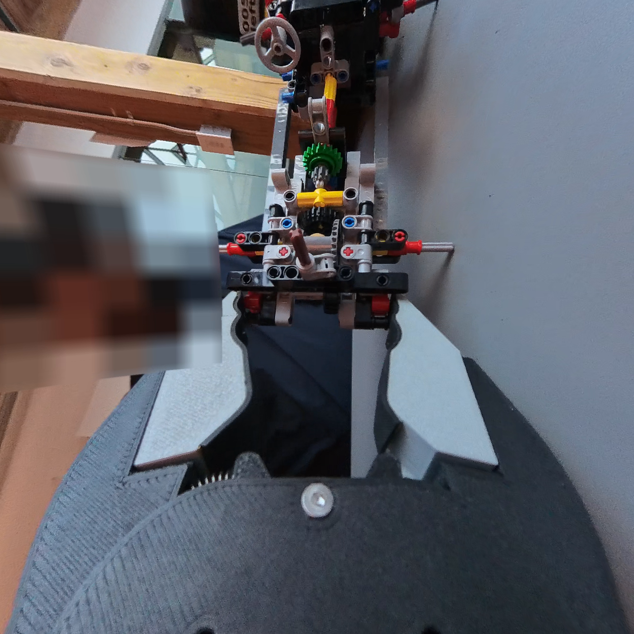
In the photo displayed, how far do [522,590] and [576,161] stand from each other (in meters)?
0.10

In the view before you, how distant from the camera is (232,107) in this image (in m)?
0.87

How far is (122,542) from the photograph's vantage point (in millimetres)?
45

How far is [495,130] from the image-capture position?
111 millimetres

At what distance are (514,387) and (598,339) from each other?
30mm

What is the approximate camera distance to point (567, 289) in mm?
77

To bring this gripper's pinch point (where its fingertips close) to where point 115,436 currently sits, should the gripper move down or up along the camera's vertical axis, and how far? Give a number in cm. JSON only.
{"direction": "down", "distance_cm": 4.3}

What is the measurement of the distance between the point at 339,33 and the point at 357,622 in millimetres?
236

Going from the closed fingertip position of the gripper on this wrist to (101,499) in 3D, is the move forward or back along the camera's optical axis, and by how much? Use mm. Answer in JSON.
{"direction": "back", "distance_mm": 100}

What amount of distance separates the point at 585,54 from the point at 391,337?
10.2 centimetres

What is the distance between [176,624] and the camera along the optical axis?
3.7 cm

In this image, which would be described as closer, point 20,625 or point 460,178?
point 20,625

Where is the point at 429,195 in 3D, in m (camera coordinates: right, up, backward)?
(0.069, 0.075, -0.163)

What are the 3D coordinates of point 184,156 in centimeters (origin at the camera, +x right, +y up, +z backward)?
(-148.2, 179.5, -296.6)

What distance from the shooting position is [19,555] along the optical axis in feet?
6.79

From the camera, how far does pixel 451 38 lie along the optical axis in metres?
0.15

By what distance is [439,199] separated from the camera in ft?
0.49

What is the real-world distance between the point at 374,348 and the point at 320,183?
150mm

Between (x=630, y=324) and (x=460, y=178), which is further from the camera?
(x=460, y=178)

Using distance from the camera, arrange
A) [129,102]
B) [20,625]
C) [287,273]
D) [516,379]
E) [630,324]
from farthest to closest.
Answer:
1. [129,102]
2. [287,273]
3. [516,379]
4. [630,324]
5. [20,625]

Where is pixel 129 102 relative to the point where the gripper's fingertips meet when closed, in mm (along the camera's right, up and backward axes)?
(-618, 694, -724)

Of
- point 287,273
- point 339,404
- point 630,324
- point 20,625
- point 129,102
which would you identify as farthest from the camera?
point 129,102

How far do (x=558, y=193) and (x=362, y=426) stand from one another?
0.24 m

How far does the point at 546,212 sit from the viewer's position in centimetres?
8.5

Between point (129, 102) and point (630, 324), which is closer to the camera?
point (630, 324)

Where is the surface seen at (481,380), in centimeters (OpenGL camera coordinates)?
(5.0, -1.9, -8.1)

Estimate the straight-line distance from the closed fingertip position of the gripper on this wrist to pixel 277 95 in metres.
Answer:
1.08
